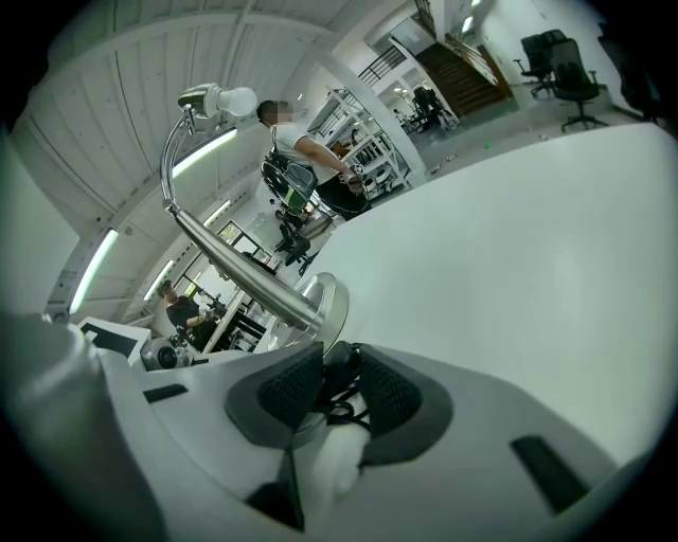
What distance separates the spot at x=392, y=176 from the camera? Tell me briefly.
I'd say 244.6 cm.
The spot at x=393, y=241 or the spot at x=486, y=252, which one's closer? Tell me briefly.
The spot at x=486, y=252 is nearer the lens.
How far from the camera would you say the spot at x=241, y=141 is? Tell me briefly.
I'd say 256.4 cm.
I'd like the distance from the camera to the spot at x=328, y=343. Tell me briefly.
That's 18.0 cm.
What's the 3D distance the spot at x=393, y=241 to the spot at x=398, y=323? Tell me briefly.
It's about 13.3 cm.
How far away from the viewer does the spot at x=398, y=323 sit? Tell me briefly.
Close to 14.4 cm.
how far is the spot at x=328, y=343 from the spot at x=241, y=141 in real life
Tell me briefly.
425.8 cm or so.
